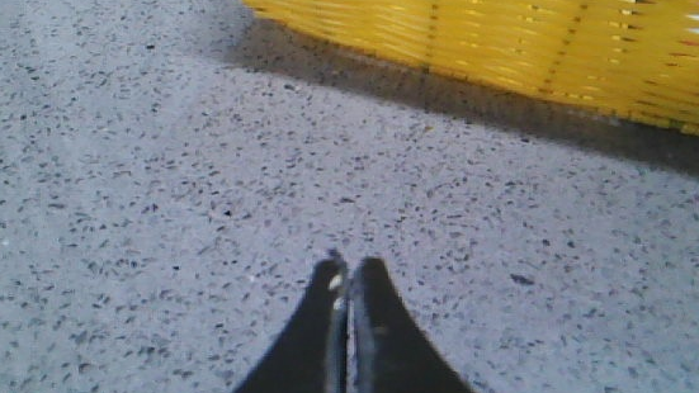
For a straight-on approach to the basket @ [636, 36], shift the end effector 0.086 metres right and 0.033 metres up.
The basket @ [636, 36] lies ahead of the gripper tips, along the gripper axis, by 0.085 metres.
